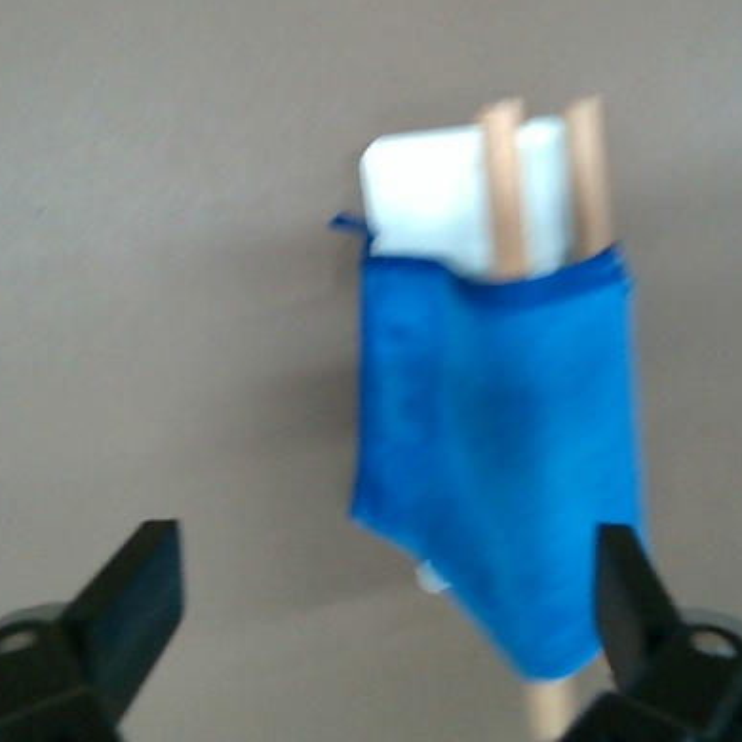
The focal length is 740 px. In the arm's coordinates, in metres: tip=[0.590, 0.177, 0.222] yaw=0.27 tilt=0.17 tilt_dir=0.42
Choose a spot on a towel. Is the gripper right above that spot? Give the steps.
Towel: pixel (497, 440)
Where the gripper would land: (343, 386)
Gap right in the image ~ 0.054 m
Gap up in the image ~ -0.001 m
Image right, in the arm's axes = (cos(yaw), sin(yaw)) = (cos(0.27), sin(0.27)) = (0.964, 0.267)
Image up, in the arm's axes = (-sin(yaw), cos(yaw)) = (-0.267, 0.964)
Move = gap right * image right + gap up * image up = 0.054 * (0.964, 0.267) + (-0.001) * (-0.267, 0.964) = (0.052, 0.013) m
New position = tip + move = (0.590, 0.177) + (0.052, 0.013) = (0.642, 0.190) m
Distance to move = sqrt(0.052**2 + 0.013**2) = 0.054 m
Lined up (within 0.02 m)? 0.054 >= 0.02, so no
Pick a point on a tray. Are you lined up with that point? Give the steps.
Tray: pixel (430, 189)
Where the gripper would land: (343, 386)
Gap right in the image ~ 0.046 m
Gap up in the image ~ 0.102 m
Image right, in the arm's axes = (cos(yaw), sin(yaw)) = (cos(0.27), sin(0.27)) = (0.964, 0.267)
Image up, in the arm's axes = (-sin(yaw), cos(yaw)) = (-0.267, 0.964)
Move = gap right * image right + gap up * image up = 0.046 * (0.964, 0.267) + 0.102 * (-0.267, 0.964) = (0.017, 0.111) m
New position = tip + move = (0.590, 0.177) + (0.017, 0.111) = (0.607, 0.288) m
Distance to move = sqrt(0.017**2 + 0.111**2) = 0.112 m
Lined up (within 0.02 m)? 0.112 >= 0.02, so no
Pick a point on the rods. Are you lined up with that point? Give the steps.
Rods: pixel (501, 189)
Where the gripper would land: (343, 386)
Gap right in the image ~ 0.049 m
Gap up in the image ~ 0.092 m
Image right, in the arm's axes = (cos(yaw), sin(yaw)) = (cos(0.27), sin(0.27)) = (0.964, 0.267)
Image up, in the arm's axes = (-sin(yaw), cos(yaw)) = (-0.267, 0.964)
Move = gap right * image right + gap up * image up = 0.049 * (0.964, 0.267) + 0.092 * (-0.267, 0.964) = (0.023, 0.102) m
New position = tip + move = (0.590, 0.177) + (0.023, 0.102) = (0.613, 0.279) m
Distance to move = sqrt(0.023**2 + 0.102**2) = 0.105 m
Lined up (within 0.02 m)? 0.105 >= 0.02, so no
